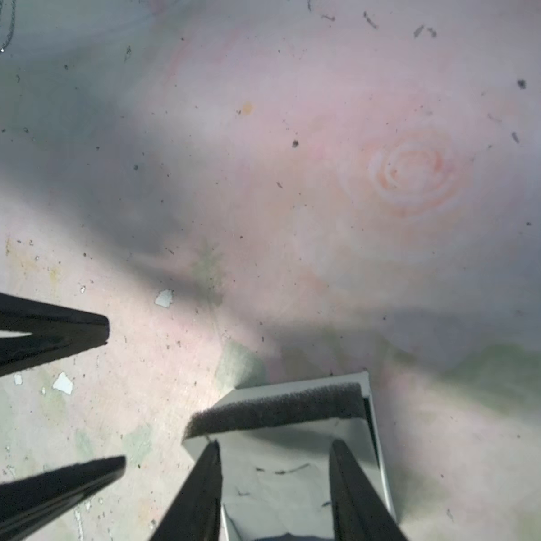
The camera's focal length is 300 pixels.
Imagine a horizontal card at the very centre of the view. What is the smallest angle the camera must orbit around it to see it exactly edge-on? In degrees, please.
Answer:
74°
